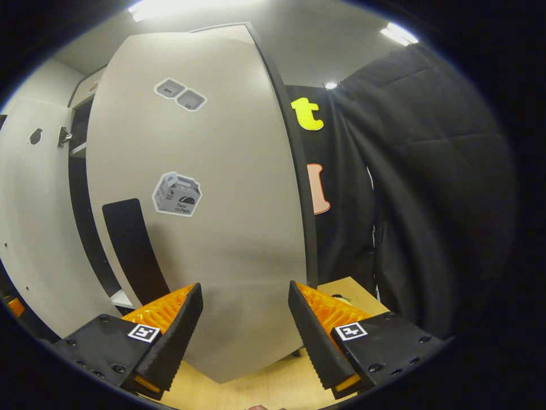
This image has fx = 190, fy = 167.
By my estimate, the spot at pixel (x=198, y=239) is 22 cm from the camera.
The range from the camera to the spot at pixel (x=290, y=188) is 24 cm.
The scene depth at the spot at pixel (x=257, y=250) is 24 cm.
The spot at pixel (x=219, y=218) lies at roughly 22 cm from the camera.
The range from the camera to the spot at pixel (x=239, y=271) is 24 cm.
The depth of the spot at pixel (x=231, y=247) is 23 cm.
